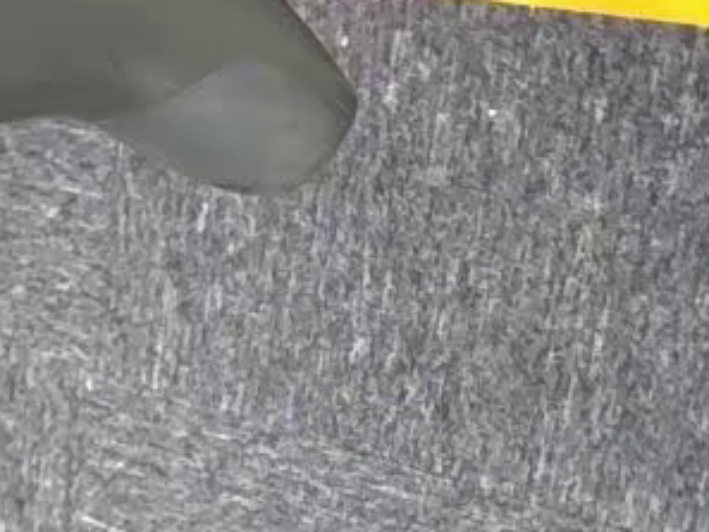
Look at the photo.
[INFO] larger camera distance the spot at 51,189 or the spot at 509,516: spot at 51,189
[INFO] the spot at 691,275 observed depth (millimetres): 635
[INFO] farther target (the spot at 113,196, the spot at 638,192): spot at 113,196
